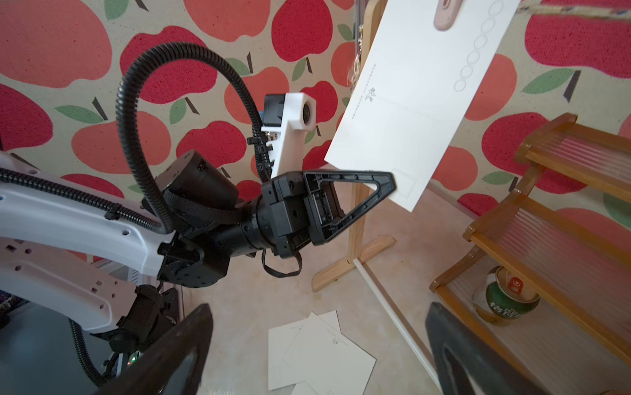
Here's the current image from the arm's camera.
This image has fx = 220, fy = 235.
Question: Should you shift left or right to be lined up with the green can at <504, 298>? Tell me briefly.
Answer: Right for the green can at <504, 298>.

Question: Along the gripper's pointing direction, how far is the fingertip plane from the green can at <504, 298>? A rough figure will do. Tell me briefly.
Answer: 17 cm in the pointing direction.

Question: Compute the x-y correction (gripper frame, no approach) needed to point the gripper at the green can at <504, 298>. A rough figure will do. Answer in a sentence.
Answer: Shift 28 cm right and 20 cm down.

